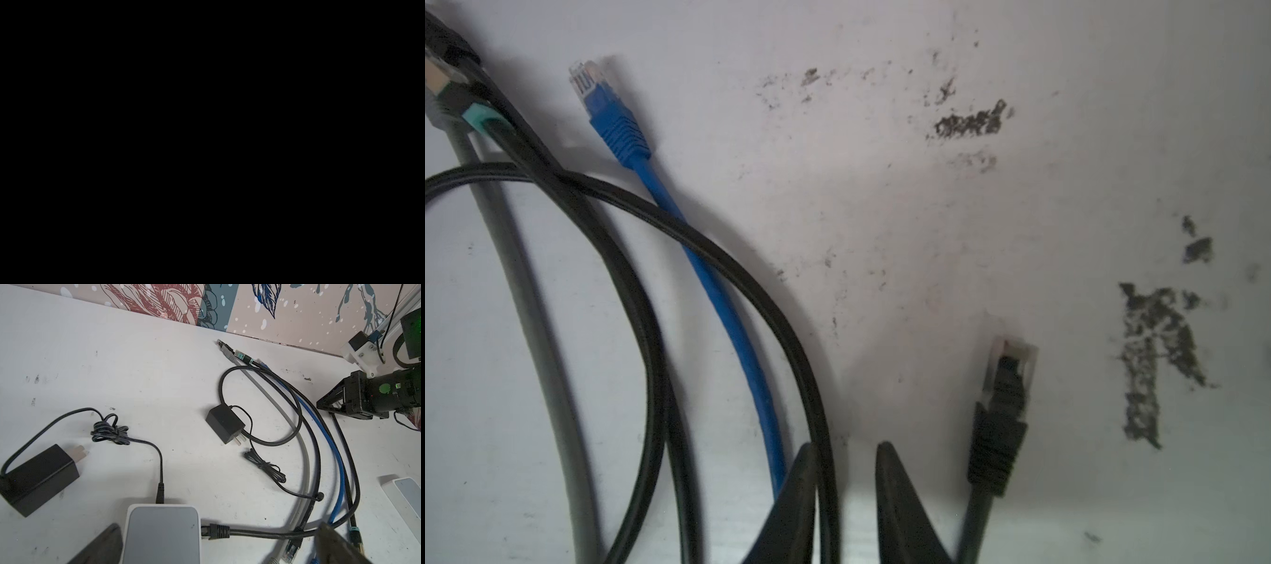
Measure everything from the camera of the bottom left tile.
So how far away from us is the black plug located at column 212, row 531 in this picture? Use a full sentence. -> The black plug located at column 212, row 531 sits 20.3 centimeters from the camera.
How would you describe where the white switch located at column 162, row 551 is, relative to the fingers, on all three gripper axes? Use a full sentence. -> The TCP reaches the white switch located at column 162, row 551 after a tool-frame translation of 4.6 centimeters to the left, 8.6 centimeters down and 4.5 centimeters forward.
